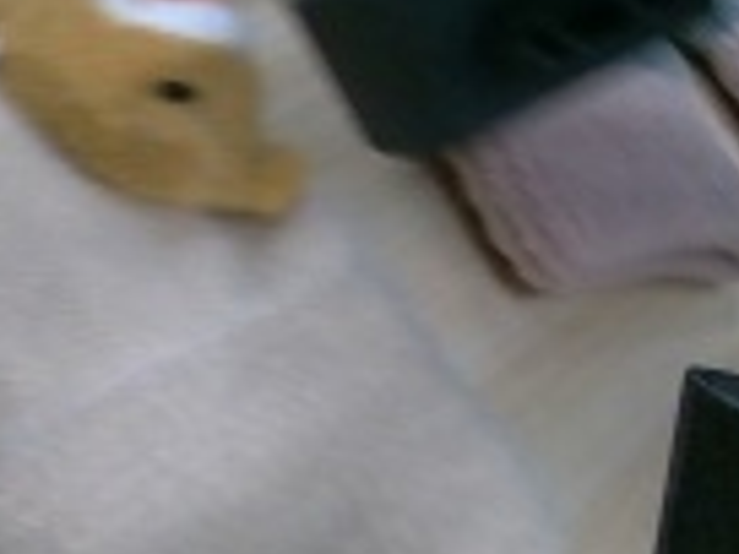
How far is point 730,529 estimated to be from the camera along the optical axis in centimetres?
9.7

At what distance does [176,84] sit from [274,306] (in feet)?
0.104

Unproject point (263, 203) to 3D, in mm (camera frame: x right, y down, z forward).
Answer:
(-15, -10, 167)

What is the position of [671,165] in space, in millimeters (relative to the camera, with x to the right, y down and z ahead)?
(61, -22, 260)

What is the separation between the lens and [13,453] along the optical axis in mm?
126

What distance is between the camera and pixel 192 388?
14.2 centimetres

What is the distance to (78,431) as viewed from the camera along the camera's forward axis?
0.131 m

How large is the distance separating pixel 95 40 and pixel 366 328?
53mm

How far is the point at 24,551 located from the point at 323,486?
39 millimetres

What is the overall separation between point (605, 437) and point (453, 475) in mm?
84

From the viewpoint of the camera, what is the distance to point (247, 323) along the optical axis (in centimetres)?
15.3

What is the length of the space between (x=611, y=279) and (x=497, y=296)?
0.080 feet

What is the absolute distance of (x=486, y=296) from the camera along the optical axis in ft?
0.779

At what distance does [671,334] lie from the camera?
263 mm

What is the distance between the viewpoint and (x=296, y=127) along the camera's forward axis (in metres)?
0.235

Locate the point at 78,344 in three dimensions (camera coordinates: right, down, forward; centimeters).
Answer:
(-3.5, 0.8, 13.6)

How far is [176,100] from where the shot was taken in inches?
5.96
